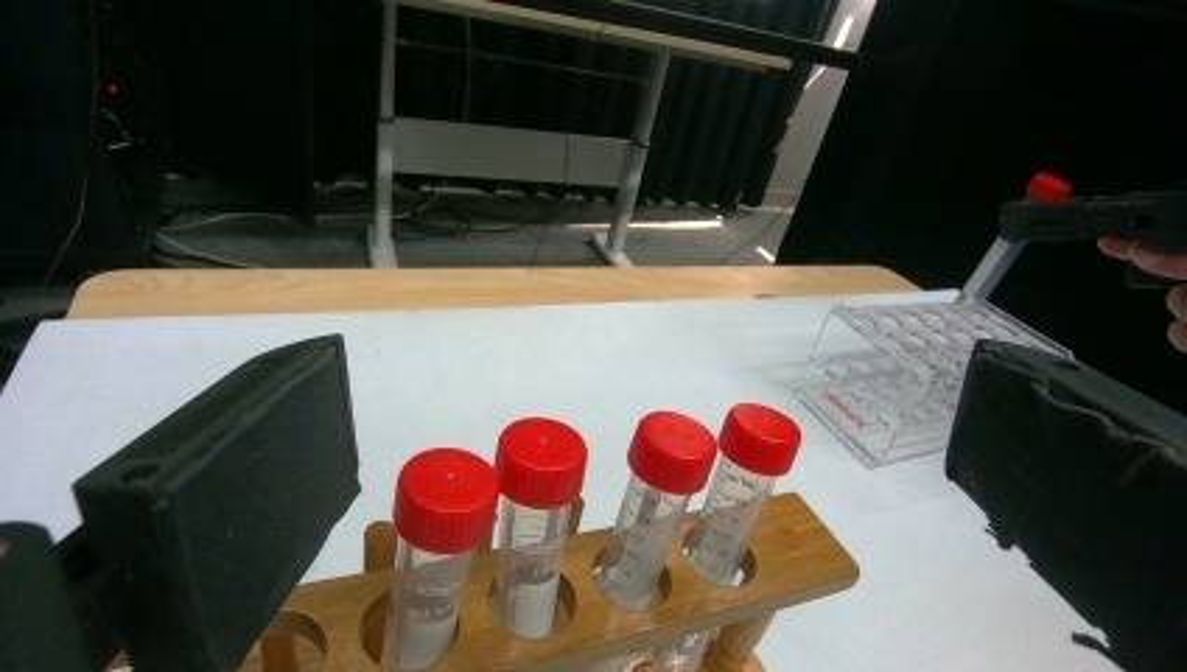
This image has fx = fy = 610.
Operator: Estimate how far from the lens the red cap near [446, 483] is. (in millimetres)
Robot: Approximately 122 millimetres.
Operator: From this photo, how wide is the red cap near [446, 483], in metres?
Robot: Approximately 0.02 metres.
